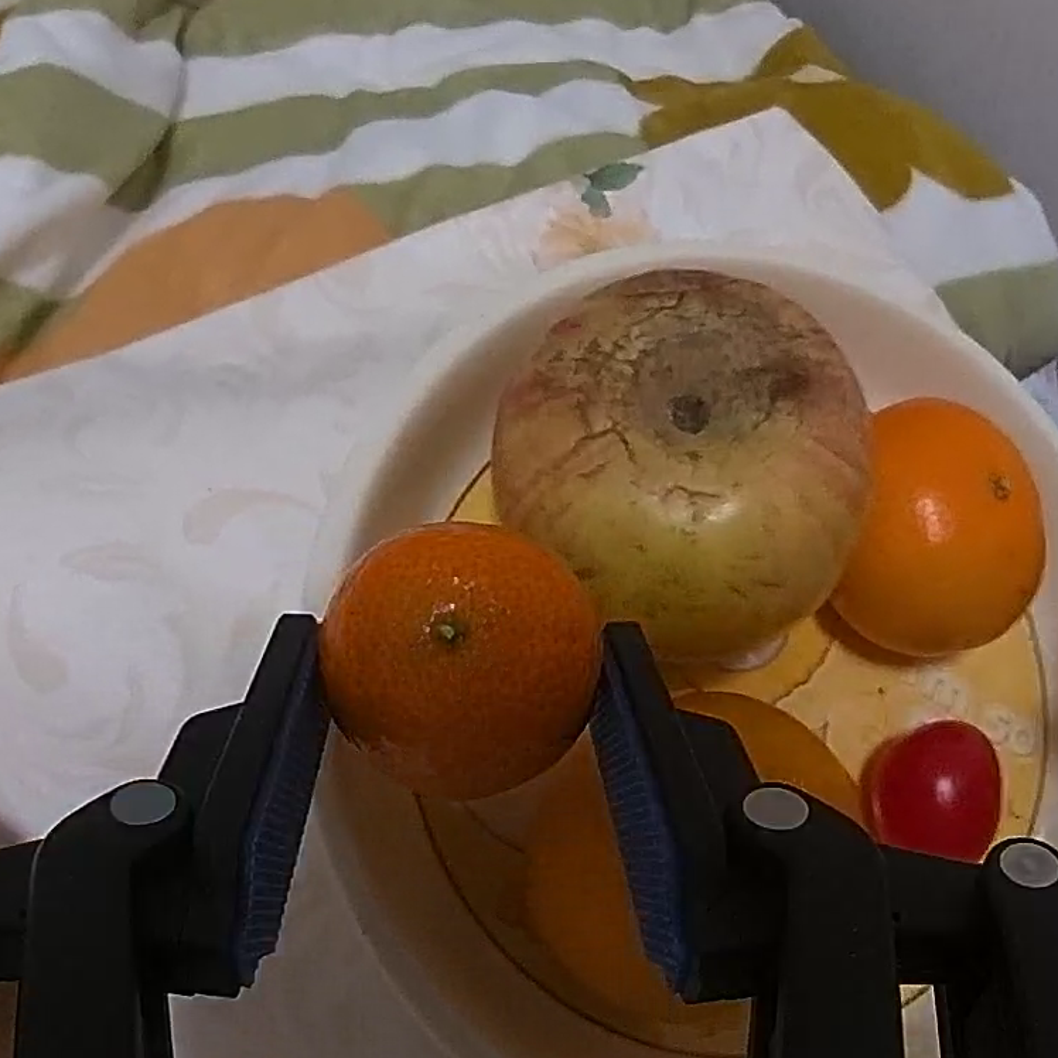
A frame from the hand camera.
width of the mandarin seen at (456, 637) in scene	3.4 cm
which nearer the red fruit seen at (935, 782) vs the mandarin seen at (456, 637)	the mandarin
